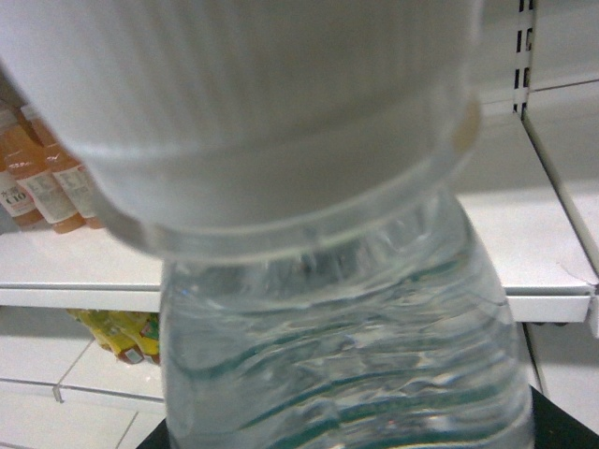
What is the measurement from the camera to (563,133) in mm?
492

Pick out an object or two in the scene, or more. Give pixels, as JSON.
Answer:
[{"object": "clear ribbed water bottle", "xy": [345, 328]}]

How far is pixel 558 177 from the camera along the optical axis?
1.380ft

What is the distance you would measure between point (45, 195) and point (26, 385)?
1.516ft

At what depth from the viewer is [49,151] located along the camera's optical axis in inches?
23.16

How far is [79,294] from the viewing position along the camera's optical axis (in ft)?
1.631

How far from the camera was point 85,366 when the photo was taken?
80.8 cm

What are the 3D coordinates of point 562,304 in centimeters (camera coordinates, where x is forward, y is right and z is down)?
(29.9, 20.6, 5.8)

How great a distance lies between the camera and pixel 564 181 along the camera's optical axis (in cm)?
40.8

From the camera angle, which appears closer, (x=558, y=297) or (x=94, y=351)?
(x=558, y=297)

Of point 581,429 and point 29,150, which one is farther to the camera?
point 29,150

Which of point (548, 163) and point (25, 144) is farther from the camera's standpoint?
point (25, 144)

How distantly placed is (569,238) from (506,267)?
0.069 m

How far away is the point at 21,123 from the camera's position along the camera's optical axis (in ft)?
1.956

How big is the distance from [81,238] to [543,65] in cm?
74.0

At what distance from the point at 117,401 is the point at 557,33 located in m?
0.929

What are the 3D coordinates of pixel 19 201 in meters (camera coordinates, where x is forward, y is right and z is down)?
(0.648, -0.500, -0.055)

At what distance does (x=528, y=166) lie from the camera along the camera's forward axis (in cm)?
46.1
